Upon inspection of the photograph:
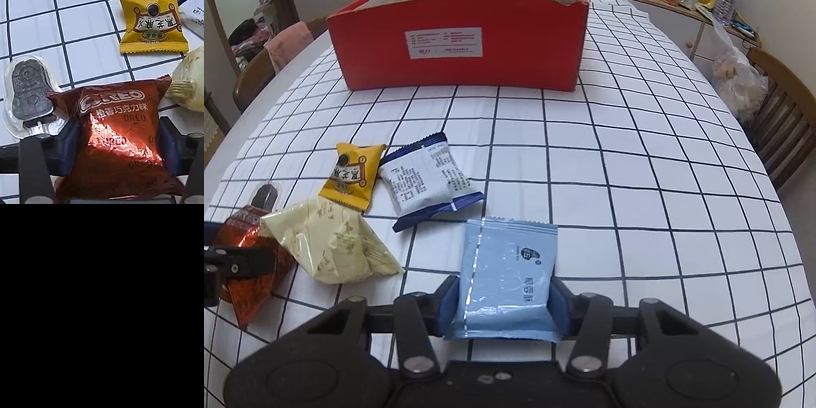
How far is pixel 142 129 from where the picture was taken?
0.134 metres

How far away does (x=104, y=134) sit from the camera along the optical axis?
0.133 meters

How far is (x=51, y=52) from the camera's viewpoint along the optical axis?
0.226 m

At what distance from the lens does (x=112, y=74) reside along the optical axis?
0.218 m

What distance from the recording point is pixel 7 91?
0.688 feet

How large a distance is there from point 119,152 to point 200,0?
17.4 cm

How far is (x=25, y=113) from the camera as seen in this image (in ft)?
0.654

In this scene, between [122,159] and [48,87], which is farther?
[48,87]

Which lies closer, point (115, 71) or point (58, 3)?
point (115, 71)

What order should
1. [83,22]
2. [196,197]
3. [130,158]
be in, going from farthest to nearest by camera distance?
[83,22] → [130,158] → [196,197]

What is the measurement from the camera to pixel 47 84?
209 millimetres

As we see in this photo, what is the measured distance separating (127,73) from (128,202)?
0.161 metres

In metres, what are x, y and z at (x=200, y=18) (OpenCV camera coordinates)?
(0.086, -0.071, 0.219)

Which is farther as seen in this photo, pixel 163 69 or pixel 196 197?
pixel 163 69

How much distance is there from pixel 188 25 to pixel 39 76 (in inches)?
5.35

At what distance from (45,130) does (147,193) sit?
9.9cm

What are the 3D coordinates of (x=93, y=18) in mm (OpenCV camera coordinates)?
(-8, -75, 237)

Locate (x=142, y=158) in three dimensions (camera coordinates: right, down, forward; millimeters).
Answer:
(19, 27, 126)

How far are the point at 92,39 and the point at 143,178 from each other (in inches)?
5.51

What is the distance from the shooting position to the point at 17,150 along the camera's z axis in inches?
3.95

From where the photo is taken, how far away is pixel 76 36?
0.231m

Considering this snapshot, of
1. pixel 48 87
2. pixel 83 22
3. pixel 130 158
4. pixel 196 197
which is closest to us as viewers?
pixel 196 197
